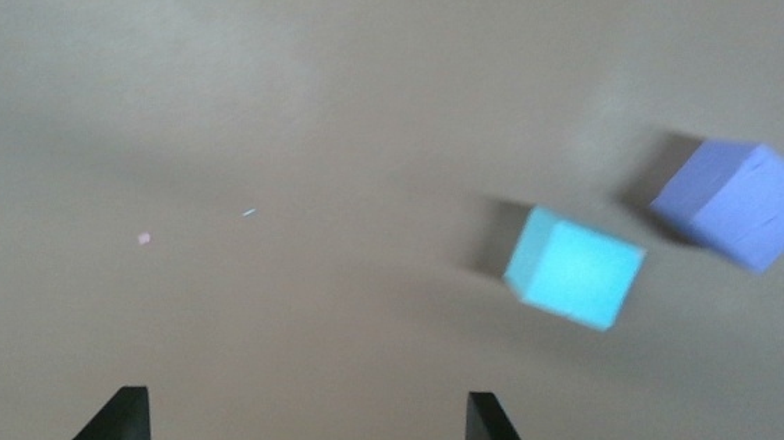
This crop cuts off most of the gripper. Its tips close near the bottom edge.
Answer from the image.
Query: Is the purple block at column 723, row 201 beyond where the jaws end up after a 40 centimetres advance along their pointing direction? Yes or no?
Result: No.
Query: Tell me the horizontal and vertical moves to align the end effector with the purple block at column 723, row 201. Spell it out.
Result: Right by twenty-six centimetres, up by five centimetres.
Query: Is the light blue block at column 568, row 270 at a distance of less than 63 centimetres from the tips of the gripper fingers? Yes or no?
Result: Yes.
